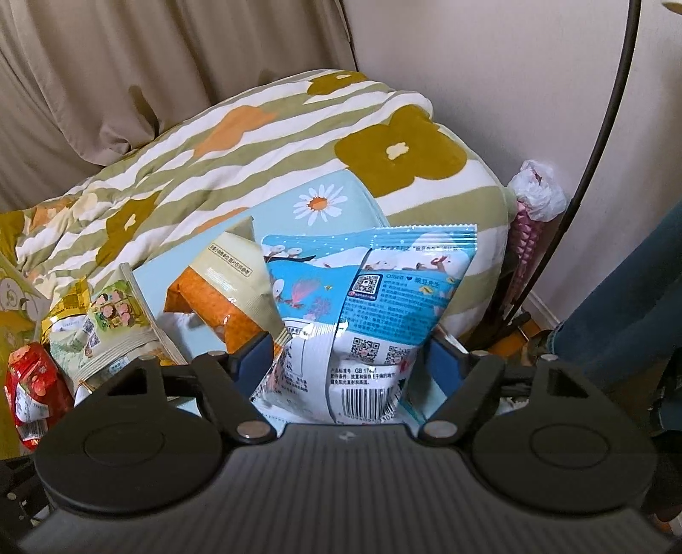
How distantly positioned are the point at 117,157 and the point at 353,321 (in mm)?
1294

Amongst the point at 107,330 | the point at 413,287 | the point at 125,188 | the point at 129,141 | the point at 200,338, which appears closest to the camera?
the point at 413,287

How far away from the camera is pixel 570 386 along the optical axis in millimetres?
66

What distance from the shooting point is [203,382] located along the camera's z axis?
0.076m

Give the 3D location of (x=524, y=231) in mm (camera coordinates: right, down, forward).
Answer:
(431, -77, 672)

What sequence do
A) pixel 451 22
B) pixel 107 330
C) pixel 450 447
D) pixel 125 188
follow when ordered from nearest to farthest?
pixel 450 447, pixel 107 330, pixel 451 22, pixel 125 188

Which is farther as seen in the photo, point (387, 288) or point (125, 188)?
point (125, 188)

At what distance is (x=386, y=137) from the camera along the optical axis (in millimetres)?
655

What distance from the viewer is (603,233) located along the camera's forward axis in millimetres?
538

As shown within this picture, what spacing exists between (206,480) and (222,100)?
147.7 cm

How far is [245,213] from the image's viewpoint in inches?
12.62

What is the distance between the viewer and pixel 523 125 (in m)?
0.624

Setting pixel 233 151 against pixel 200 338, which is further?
pixel 233 151

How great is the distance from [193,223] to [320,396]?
24.49 inches

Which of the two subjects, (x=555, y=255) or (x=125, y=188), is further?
(x=125, y=188)

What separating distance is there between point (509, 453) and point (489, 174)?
609 millimetres

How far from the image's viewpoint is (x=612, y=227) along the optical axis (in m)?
0.507

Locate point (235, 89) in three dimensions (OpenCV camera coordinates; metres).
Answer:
(-0.476, -0.759, 1.172)

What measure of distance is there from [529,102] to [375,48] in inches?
28.45

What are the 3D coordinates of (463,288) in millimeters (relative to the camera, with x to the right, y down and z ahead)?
(209, 43, 533)

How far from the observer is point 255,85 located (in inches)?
46.45

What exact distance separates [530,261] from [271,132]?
76.5cm

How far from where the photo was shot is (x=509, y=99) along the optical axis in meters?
0.620
